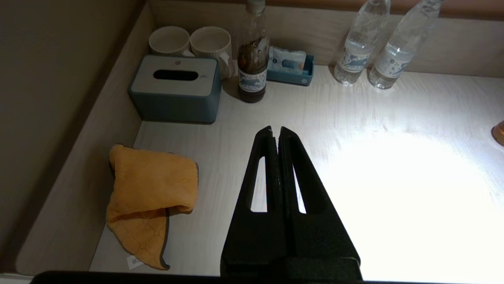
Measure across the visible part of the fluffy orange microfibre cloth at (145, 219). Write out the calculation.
True size ≈ 17.7 cm
Endpoints: (139, 259), (157, 152)
Size in the image = √((157 - 139)² + (259 - 152)²) = 109 px
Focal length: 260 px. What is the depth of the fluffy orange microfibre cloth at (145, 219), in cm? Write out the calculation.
Depth = focal length × true size / size in the image = 260 × 17.7 / 109 = 42.2 cm
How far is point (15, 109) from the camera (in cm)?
28.0
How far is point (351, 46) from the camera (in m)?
0.561
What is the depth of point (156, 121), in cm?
55.9
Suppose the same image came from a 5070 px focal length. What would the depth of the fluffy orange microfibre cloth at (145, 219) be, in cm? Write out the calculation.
Depth = focal length × true size / size in the image = 5070 × 17.7 / 109 = 823.3 cm
